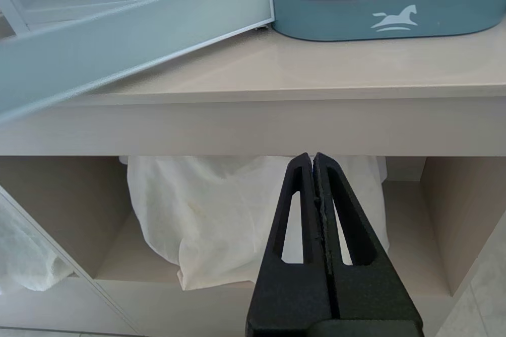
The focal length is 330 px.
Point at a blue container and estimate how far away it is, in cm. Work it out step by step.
Position in the image: (325, 20)
Edge pixels: (275, 20), (501, 20)
Apparent span = 501 - 275 = 226 px
Actual span ~ 29.9 cm
Distance = focal length * actual span / apparent span = 330 * 29.9 / 226 = 43.7 cm
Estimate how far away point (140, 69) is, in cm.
38.0
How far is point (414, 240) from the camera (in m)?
0.782
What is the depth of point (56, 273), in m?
0.780
